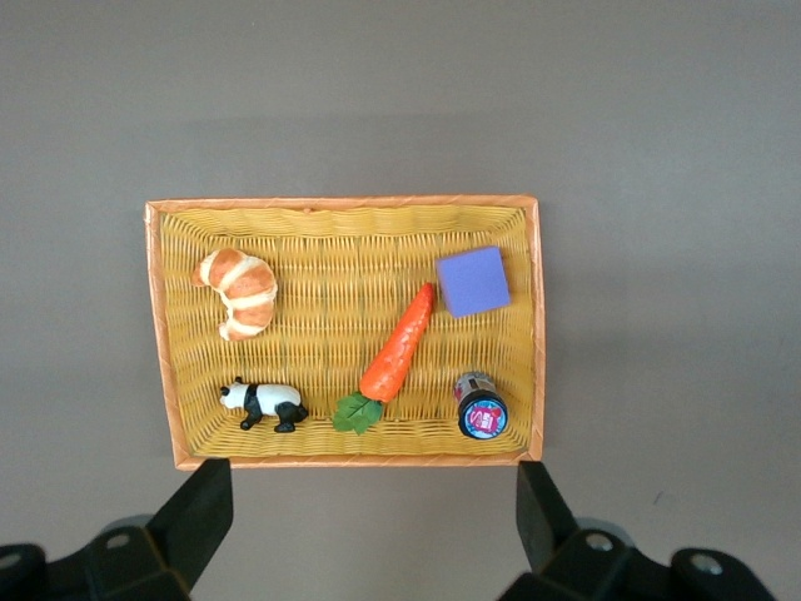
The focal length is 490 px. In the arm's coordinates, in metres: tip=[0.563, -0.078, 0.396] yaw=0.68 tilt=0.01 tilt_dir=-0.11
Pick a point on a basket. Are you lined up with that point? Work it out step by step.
Basket: pixel (352, 259)
Going straight down, the gripper lands at: (392, 329)
Error right in the picture ~ -0.044 m
Error up in the picture ~ 0.076 m
Picture right, in the arm's axes = (cos(yaw), sin(yaw)) = (cos(0.68), sin(0.68)) = (0.778, 0.629)
Picture up, in the arm's axes = (-sin(yaw), cos(yaw)) = (-0.629, 0.778)
Move = error right * picture right + error up * picture up = -0.044 * (0.778, 0.629) + 0.076 * (-0.629, 0.778) = (-0.082, 0.031) m
New position = tip + move = (0.563, -0.078) + (-0.082, 0.031) = (0.481, -0.047) m
Length of the move = sqrt((-0.082)**2 + 0.031**2) = 0.088 m
Lined up (within 0.02 m)? 0.088 >= 0.02, so no
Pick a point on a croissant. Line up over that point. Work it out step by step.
Croissant: pixel (243, 281)
Going straight down, the gripper lands at: (392, 329)
Error right in the picture ~ -0.152 m
Error up in the picture ~ 0.057 m
Picture right, in the arm's axes = (cos(yaw), sin(yaw)) = (cos(0.68), sin(0.68)) = (0.778, 0.629)
Picture up, in the arm's axes = (-sin(yaw), cos(yaw)) = (-0.629, 0.778)
Move = error right * picture right + error up * picture up = -0.152 * (0.778, 0.629) + 0.057 * (-0.629, 0.778) = (-0.154, -0.051) m
New position = tip + move = (0.563, -0.078) + (-0.154, -0.051) = (0.409, -0.129) m
Length of the move = sqrt((-0.154)**2 + (-0.051)**2) = 0.162 m
Lined up before the move (within 0.02 m)? 0.162 >= 0.02, so no
